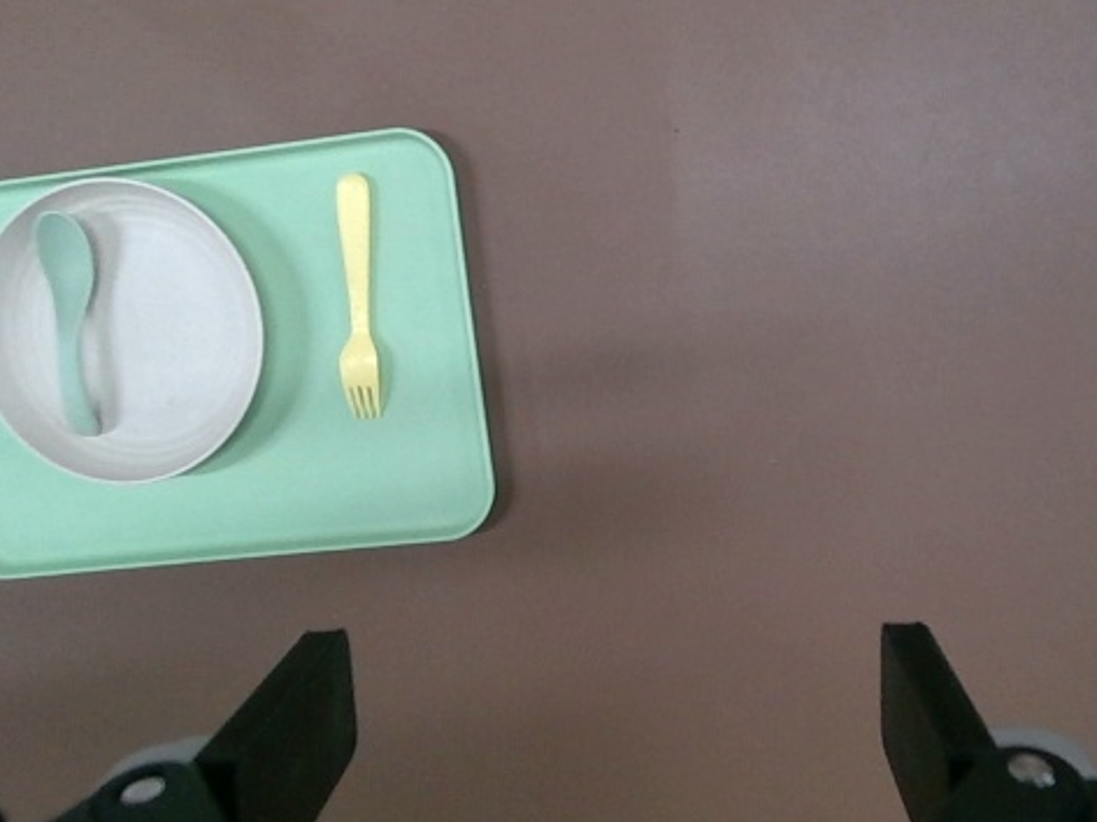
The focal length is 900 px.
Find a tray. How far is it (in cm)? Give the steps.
Location: (307, 481)
Opposite edges: (174, 160), (226, 559)
Size in pixels = √((226 - 174)² + (559 - 160)²) = 402 px
True size ≈ 26.8 cm
Distance = focal length × true size / size in pixels = 900 × 26.8 / 402 = 60.0 cm
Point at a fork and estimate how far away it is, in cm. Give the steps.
Location: (354, 193)
Opposite edges: (357, 175), (360, 418)
Size in pixels = √((360 - 357)² + (418 - 175)²) = 243 px
True size ≈ 15.8 cm
Distance = focal length × true size / size in pixels = 900 × 15.8 / 243 = 58.5 cm
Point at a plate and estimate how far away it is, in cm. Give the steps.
Location: (173, 330)
Opposite edges: (117, 179), (117, 481)
Size in pixels = 481 - 179 = 302 px
True size ≈ 20.1 cm
Distance = focal length × true size / size in pixels = 900 × 20.1 / 302 = 59.9 cm
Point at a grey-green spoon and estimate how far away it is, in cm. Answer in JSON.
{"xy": [63, 249], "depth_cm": 58.3}
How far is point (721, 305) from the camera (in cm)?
56.7
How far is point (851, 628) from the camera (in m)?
0.575
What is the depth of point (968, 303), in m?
0.554
